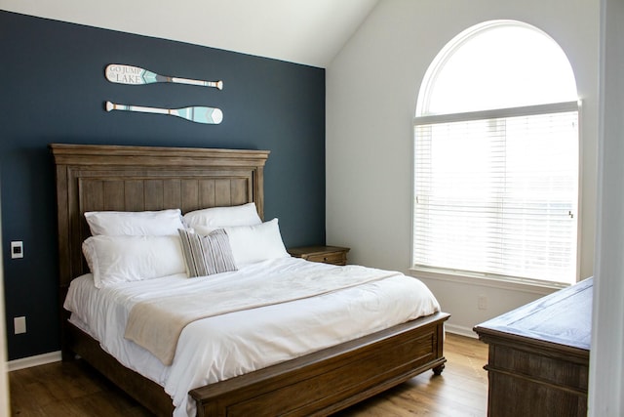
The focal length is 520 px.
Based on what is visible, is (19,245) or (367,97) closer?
(19,245)

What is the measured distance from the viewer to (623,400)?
929mm

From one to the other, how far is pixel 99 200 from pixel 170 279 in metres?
0.92

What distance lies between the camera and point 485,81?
440cm

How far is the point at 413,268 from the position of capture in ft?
16.0

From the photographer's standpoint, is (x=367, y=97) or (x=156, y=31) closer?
(x=156, y=31)

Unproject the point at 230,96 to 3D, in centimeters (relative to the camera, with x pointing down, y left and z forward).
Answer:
(-104, 75, 479)

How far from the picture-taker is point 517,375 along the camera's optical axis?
1.53m

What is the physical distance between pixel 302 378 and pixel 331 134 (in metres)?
3.36

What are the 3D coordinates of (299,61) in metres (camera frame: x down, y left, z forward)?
(-1.50, 0.12, 5.27)

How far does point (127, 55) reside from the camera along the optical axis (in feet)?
13.4

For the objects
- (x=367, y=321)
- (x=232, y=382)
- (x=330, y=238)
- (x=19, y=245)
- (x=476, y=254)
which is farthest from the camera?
(x=330, y=238)

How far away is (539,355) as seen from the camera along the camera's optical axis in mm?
1479

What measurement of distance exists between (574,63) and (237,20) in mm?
2720

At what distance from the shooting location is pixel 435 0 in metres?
4.52

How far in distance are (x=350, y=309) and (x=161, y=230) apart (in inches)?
67.1

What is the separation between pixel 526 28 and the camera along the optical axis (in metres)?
4.09

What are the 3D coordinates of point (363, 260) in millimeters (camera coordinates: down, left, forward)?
(531, -526, 5328)

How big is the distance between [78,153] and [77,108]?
1.23 ft

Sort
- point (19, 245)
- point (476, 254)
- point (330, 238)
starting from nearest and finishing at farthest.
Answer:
point (19, 245) → point (476, 254) → point (330, 238)

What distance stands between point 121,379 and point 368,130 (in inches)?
127

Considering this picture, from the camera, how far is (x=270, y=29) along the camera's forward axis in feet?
15.6

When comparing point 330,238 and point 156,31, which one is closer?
point 156,31
